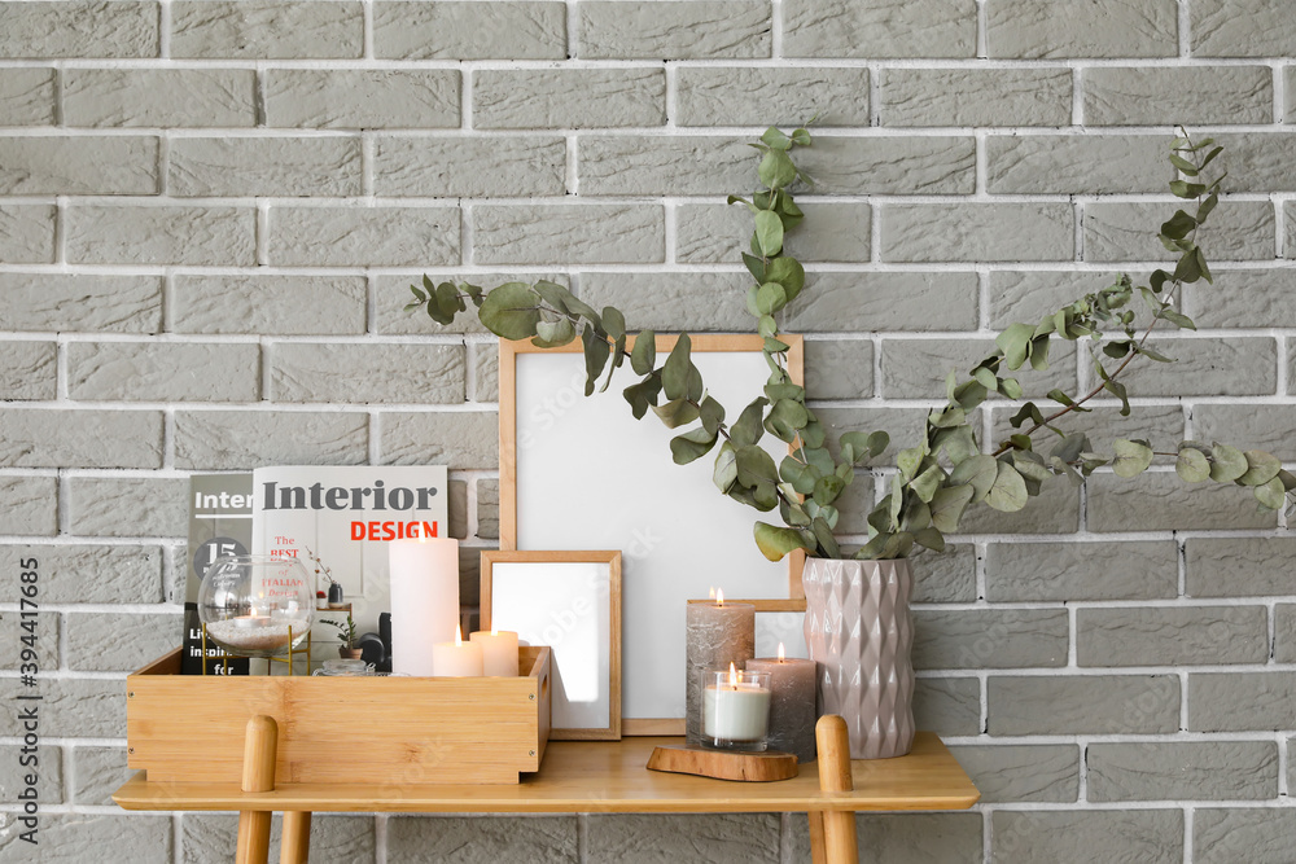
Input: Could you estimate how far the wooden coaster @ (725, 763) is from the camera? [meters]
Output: 1.399 meters.
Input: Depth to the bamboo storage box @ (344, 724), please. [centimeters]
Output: 138.7 centimeters.
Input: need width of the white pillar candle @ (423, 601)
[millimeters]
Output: 70 millimeters.
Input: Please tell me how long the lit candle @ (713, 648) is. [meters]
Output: 0.160 meters.
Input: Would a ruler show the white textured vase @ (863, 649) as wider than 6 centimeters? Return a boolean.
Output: True
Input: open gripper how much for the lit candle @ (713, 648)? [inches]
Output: 2.7 inches.
